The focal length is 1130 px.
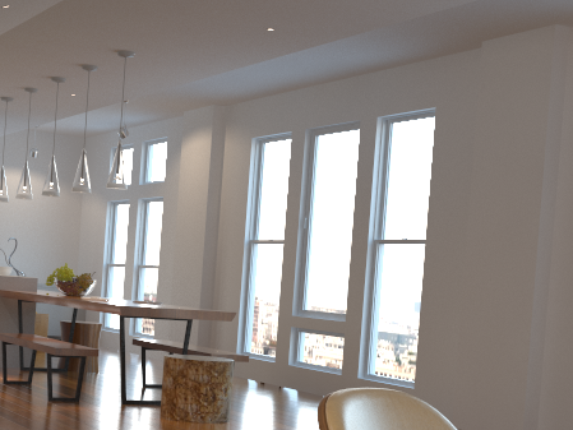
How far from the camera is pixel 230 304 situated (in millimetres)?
11217

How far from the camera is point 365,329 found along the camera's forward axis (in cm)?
931

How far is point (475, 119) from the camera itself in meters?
8.36

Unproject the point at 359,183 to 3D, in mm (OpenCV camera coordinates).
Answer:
(592, -256, 9517)

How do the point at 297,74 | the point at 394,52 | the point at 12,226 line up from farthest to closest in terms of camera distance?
the point at 12,226, the point at 297,74, the point at 394,52

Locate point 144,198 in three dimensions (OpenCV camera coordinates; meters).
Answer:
(-1.66, -0.20, 13.28)

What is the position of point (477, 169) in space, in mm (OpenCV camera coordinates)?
(1316, -309, 8083)

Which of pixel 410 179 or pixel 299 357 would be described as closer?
pixel 410 179

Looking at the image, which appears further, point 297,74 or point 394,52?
point 297,74

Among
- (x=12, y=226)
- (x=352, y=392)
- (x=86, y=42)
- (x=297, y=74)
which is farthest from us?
(x=12, y=226)

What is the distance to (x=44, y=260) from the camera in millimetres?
14693

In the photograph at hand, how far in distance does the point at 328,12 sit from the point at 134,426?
8.88 ft

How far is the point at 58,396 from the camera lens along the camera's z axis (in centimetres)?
802

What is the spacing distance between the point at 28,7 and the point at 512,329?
3722 mm

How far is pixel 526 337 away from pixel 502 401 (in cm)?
47

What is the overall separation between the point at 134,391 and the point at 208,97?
138 inches

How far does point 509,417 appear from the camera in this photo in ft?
24.8

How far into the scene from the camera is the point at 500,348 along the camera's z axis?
769 cm

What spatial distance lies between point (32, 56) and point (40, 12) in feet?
5.10

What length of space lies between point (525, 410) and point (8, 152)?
8959mm

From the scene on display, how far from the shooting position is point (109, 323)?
14049 mm

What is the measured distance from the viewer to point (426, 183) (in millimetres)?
8949

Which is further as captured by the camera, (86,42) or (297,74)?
(297,74)
